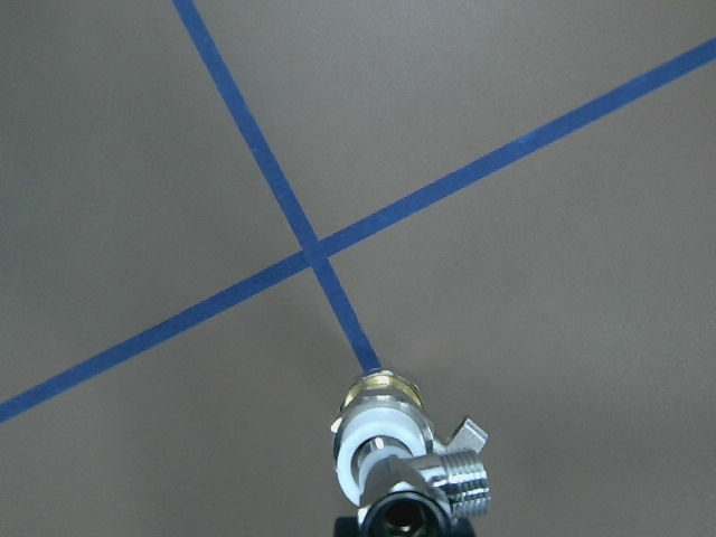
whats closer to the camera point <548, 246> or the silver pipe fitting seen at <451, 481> the silver pipe fitting seen at <451, 481>
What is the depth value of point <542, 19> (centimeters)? around 26.9cm
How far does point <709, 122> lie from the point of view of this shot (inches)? around 10.4in
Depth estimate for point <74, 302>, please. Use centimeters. around 29.0cm
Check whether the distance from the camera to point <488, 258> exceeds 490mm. no
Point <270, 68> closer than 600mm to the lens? yes
